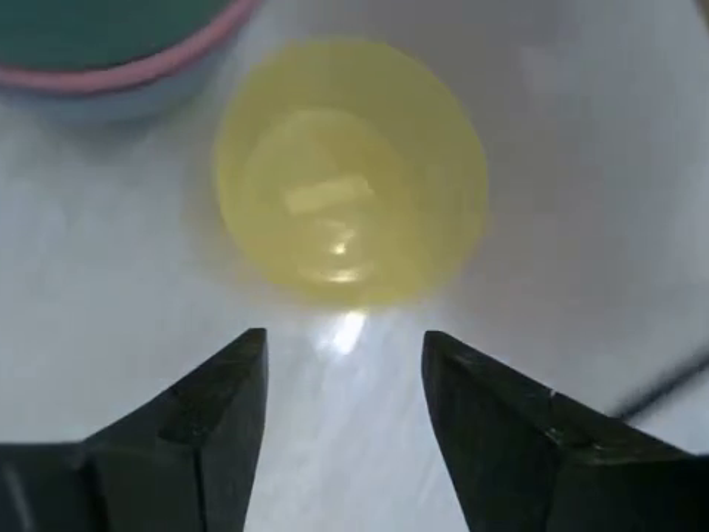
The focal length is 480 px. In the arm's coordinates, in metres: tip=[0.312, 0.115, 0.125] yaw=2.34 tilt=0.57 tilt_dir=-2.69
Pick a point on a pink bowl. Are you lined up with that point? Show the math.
Pink bowl: at (124, 76)
Where the gripper would land: (272, 351)
Offset right in the picture ≈ -0.061 m
Offset up in the picture ≈ 0.087 m
Picture right, in the arm's axes = (cos(yaw), sin(yaw)) = (cos(2.34), sin(2.34)) = (-0.696, 0.718)
Picture up, in the arm's axes = (-sin(yaw), cos(yaw)) = (-0.718, -0.696)
Move = offset right · picture right + offset up · picture up = -0.061 · (-0.696, 0.718) + 0.087 · (-0.718, -0.696) = (-0.020, -0.104) m
New position = tip + move = (0.312, 0.115) + (-0.020, -0.104) = (0.292, 0.011) m
Length of the move = √((-0.020)² + (-0.104)²) = 0.106 m
Lined up (within 0.02 m)? 0.106 ≥ 0.02, so no
